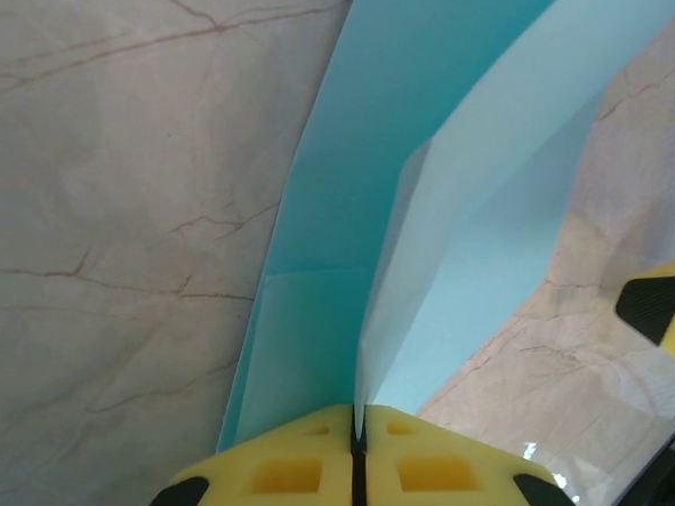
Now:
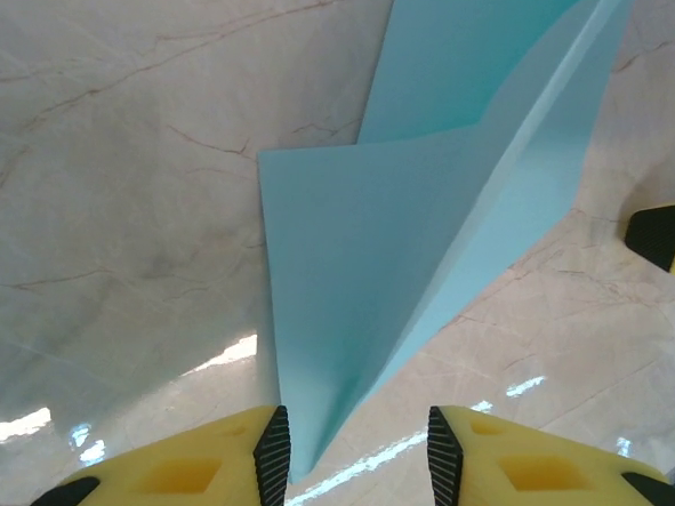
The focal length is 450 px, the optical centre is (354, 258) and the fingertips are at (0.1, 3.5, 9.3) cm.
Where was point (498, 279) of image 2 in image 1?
[455, 374]
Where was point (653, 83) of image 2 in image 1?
[633, 135]
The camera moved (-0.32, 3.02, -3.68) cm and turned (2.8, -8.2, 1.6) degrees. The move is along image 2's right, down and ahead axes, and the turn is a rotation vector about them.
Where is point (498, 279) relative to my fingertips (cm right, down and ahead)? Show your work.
Same point in image 1: (455, 374)
Lens distortion: small
Corrected for the turn = (455, 374) rotated by (-2.8, 8.2, -1.6) degrees = (531, 400)
Parallax in y = 400 - 279 = 121 px
Pixels from centre = 400 - 258 = 142 px
Depth = (focal length * move down - pixels from centre * move ahead) / parallax = (450 * 3.02 - 142 * (-3.68)) / 121 = (1359 - (-522.56)) / 121 = 1881.56 / 121 = 15.6 cm
Right of the camera = (x - centre x) * depth / focal length = (498 - 354) * 15.6 / 450 = 5.0 cm
Down from the camera = (y - centre y) * depth / focal length = (279 - 258) * 15.6 / 450 = 0.7 cm
From the fingertips = (right, down, depth) - fingertips = (5.0, 0.7, 15.6) - (0.1, 3.5, 9.3) = (4.9, -2.8, 6.3) cm
Between the fingers? no
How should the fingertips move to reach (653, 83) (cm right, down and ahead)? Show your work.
Same point in image 1: (633, 135)
Lens distortion: small
Corrected for the turn = (633, 135) rotated by (-2.8, 8.2, -1.6) degrees = (723, 137)
Parallax in x = 723 - 653 = 70 px
Pixels from centre = 723 - 354 = 369 px
Depth = (focal length * move right - pixels from centre * move ahead) / parallax = (450 * (-0.32) - 369 * (-3.68)) / 70 = (-144 - (-1357.92)) / 70 = 1213.92 / 70 = 17.3 cm
Right of the camera ~ 11.6 cm
Down from the camera ~ -6.9 cm
From the fingertips = (right, down, depth) - fingertips = (11.6, -6.9, 17.3) - (0.1, 3.5, 9.3) = (11.5, -10.4, 8.0) cm
Between the fingers? no
